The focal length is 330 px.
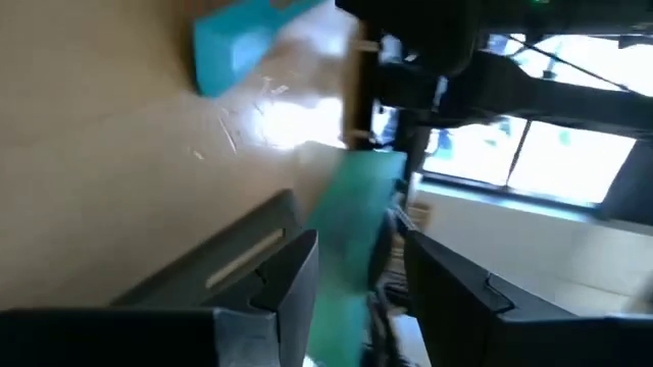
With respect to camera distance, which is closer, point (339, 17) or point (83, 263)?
point (83, 263)

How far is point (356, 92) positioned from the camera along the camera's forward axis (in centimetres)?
40.1

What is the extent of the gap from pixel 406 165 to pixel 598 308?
327.7cm

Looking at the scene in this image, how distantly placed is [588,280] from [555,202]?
74.6 centimetres

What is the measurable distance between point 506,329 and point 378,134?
1.357ft

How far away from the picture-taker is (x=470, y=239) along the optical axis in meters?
3.30

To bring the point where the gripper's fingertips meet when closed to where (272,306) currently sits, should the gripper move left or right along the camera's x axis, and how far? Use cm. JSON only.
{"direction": "left", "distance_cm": 2.0}

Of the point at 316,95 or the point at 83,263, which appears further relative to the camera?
the point at 316,95

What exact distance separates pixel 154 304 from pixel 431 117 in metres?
0.38

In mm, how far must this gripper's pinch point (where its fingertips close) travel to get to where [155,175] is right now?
86

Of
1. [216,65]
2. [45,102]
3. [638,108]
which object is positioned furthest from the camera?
[638,108]

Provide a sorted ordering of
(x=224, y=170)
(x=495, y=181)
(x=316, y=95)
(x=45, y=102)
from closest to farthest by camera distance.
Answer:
(x=45, y=102) < (x=224, y=170) < (x=316, y=95) < (x=495, y=181)

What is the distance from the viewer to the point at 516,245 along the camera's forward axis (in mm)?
3123

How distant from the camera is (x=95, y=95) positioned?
0.10 m

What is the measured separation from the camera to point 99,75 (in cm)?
10.2

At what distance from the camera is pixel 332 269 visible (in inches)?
12.20

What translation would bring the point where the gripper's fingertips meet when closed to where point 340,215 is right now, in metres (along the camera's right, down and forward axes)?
(0.000, 0.009, 0.214)

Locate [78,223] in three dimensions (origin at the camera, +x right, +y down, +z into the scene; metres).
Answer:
(-0.081, 0.012, 0.105)

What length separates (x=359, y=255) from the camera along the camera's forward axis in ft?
0.95

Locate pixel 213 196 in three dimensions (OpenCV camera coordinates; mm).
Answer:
(-61, 5, 172)

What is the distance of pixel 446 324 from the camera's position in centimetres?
7.5

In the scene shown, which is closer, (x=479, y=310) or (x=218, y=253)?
(x=479, y=310)

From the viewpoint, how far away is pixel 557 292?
3.01 metres

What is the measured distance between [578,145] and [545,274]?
1.23 meters

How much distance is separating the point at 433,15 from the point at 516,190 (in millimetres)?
3625

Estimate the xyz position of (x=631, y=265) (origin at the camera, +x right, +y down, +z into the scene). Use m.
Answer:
(2.599, 0.677, 2.818)

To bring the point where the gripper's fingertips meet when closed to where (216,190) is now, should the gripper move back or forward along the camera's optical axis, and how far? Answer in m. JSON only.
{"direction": "forward", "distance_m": 0.064}
